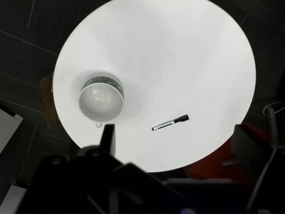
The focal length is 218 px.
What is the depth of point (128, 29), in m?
0.556
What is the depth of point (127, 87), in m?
0.638
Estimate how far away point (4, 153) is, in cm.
159.6
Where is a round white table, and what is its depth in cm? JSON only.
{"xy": [172, 59], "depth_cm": 60.4}
